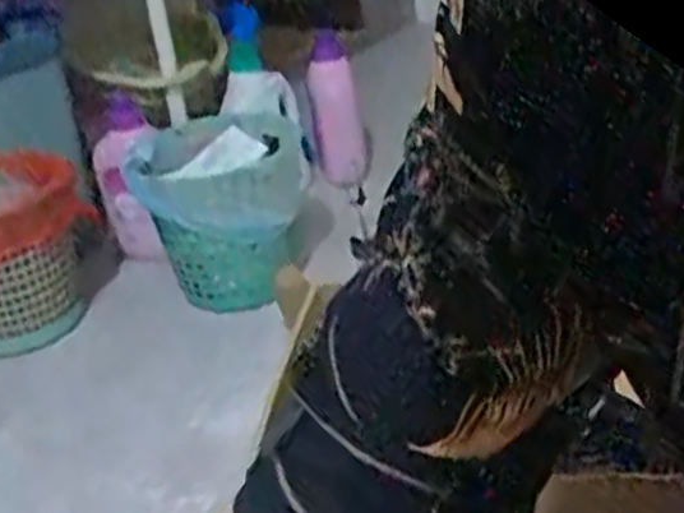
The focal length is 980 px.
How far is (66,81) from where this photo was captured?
1490 millimetres

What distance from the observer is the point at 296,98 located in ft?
5.157

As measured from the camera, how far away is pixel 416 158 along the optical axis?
0.293 m

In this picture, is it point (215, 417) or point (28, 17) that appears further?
point (28, 17)

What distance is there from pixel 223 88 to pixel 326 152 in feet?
0.631

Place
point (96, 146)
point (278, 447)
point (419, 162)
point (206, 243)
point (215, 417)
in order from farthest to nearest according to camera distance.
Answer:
1. point (96, 146)
2. point (206, 243)
3. point (215, 417)
4. point (278, 447)
5. point (419, 162)

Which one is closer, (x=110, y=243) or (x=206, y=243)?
(x=206, y=243)

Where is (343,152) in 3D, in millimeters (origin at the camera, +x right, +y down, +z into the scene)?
(3, -172, 1612)

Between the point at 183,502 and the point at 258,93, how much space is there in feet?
2.225

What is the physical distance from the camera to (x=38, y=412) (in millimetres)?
1242

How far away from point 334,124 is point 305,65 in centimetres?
10.9

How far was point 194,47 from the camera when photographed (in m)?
1.556

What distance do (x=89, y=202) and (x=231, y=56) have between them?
319mm

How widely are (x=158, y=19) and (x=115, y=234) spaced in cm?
32.0

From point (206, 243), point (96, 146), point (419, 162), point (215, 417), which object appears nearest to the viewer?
point (419, 162)

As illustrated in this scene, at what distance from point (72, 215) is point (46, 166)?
85mm

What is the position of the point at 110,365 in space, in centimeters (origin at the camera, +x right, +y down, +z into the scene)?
(-30.7, 14.5, 131.0)

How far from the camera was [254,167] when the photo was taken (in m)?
1.301

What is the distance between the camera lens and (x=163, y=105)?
1457 millimetres

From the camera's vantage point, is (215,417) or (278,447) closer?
(278,447)

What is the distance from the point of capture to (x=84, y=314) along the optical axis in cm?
140.2

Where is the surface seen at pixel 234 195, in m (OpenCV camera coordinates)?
(-0.138, -0.078, 1.261)

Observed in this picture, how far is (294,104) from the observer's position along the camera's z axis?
5.136 feet
